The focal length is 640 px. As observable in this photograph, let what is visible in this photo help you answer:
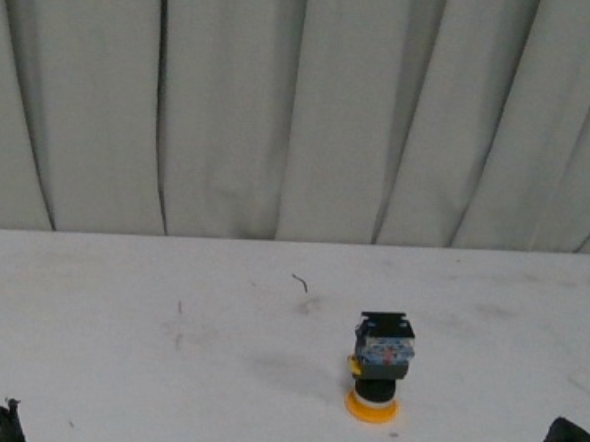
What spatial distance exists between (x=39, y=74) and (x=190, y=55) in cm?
14.4

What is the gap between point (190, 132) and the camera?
63.0 centimetres

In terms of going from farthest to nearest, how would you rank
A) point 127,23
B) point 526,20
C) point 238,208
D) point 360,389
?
1. point 238,208
2. point 526,20
3. point 127,23
4. point 360,389

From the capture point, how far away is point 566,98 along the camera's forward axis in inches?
24.70

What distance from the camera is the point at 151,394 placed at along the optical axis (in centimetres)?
47.3

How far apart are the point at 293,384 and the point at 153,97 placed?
29.7cm

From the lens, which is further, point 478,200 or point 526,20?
point 478,200

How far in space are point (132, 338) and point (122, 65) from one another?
0.248 meters

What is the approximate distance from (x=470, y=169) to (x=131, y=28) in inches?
14.13

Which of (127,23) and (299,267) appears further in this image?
(299,267)

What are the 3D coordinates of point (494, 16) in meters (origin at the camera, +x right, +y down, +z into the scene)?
(0.172, -0.177, 0.600)

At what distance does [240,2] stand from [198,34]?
45mm

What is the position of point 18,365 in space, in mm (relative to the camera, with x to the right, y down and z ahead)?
(-221, 115, 484)

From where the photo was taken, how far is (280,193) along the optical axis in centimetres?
68.2

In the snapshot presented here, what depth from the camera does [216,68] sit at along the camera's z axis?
596 millimetres

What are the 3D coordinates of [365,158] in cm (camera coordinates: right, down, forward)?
(6.8, -6.1, 65.5)

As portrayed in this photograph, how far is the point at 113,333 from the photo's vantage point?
1.756 ft

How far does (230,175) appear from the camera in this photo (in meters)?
0.664

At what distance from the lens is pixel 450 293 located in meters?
0.653

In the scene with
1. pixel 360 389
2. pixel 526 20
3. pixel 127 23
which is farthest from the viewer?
pixel 526 20

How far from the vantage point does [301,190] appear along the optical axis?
26.49 inches

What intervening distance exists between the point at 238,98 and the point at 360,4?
135 millimetres

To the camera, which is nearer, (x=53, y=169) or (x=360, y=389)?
(x=360, y=389)
